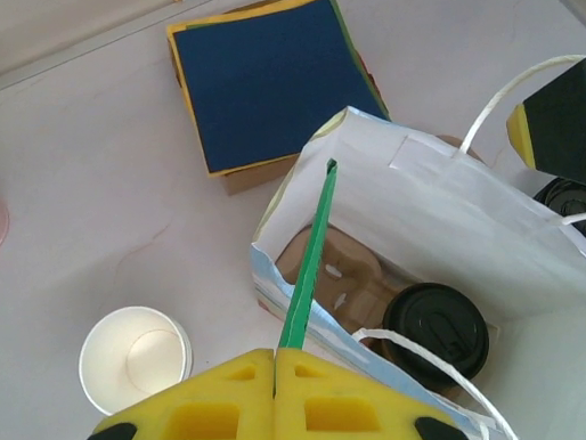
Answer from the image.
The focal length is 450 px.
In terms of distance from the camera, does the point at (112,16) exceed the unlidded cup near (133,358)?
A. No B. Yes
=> B.
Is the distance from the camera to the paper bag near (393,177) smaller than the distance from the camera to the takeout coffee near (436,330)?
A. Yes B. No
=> A.
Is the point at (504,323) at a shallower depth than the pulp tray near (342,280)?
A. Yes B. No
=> A.
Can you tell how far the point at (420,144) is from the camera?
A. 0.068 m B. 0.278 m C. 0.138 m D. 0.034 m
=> B.
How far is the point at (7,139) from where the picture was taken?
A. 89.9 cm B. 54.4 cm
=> B.
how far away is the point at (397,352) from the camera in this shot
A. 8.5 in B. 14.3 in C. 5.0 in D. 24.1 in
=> B.
